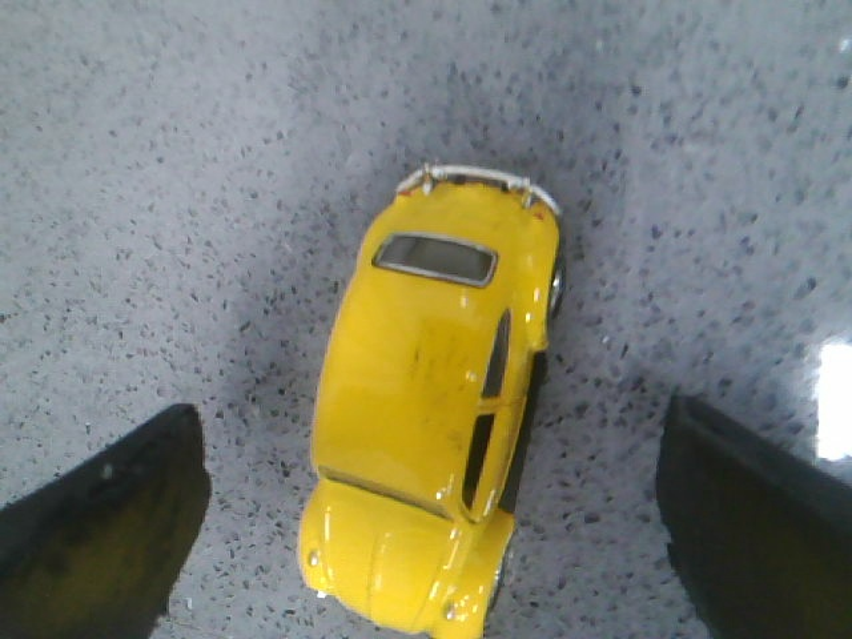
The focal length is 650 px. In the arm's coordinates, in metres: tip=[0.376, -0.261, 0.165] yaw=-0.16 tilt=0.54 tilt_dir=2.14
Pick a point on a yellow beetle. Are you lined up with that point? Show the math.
Yellow beetle: at (454, 293)
Where the gripper would land: (445, 466)
Gap right in the picture ≈ 0.000 m
Gap up in the picture ≈ 0.033 m
Picture right, in the arm's axes = (cos(yaw), sin(yaw)) = (cos(-0.16), sin(-0.16)) = (0.987, -0.159)
Picture up, in the arm's axes = (-sin(yaw), cos(yaw)) = (0.159, 0.987)
Move = gap right · picture right + gap up · picture up = 0.000 · (0.987, -0.159) + 0.033 · (0.159, 0.987) = (0.005, 0.033) m
New position = tip + move = (0.376, -0.261) + (0.005, 0.033) = (0.381, -0.228) m
Distance to move = √(0.005² + 0.033²) = 0.033 m
Lined up (within 0.02 m)? 0.033 ≥ 0.02, so no
